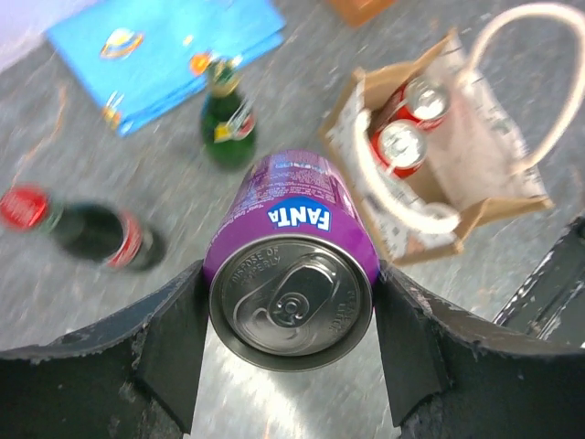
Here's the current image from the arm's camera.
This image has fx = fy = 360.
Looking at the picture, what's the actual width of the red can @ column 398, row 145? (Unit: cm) 5.8
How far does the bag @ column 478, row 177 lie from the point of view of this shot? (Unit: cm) 44.1
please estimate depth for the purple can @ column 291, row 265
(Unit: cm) 11.2
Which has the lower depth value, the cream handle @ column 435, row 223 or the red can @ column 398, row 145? cream handle
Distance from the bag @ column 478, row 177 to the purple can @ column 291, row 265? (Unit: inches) 15.9
